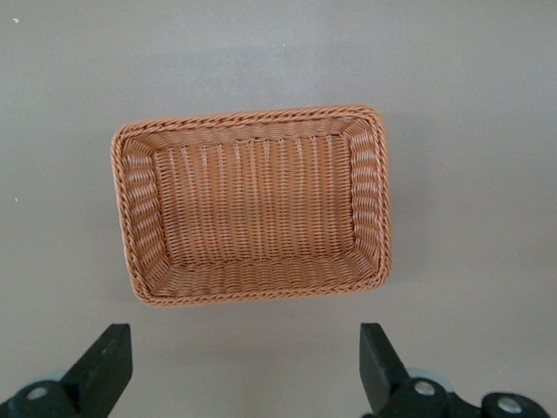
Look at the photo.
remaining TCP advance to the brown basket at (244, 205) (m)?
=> 0.388 m
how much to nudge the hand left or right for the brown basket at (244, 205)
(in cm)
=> left by 2.8 cm
